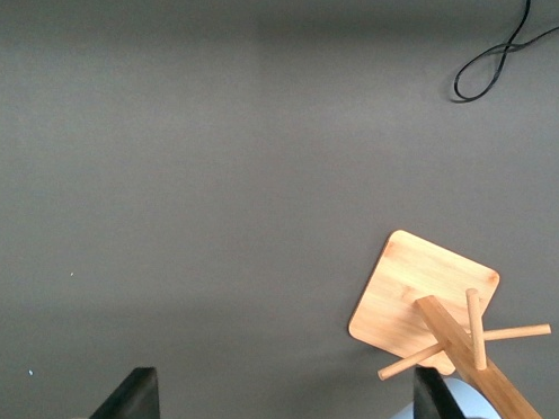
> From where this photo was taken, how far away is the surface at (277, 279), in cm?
About 59.6 centimetres.
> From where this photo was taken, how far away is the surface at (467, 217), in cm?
About 56.9 centimetres.
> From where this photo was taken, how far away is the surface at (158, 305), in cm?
About 61.2 centimetres.
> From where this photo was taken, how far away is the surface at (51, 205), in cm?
About 61.1 centimetres.
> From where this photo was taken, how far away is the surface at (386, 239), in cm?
About 58.0 centimetres.
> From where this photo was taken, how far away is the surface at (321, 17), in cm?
About 56.3 centimetres.
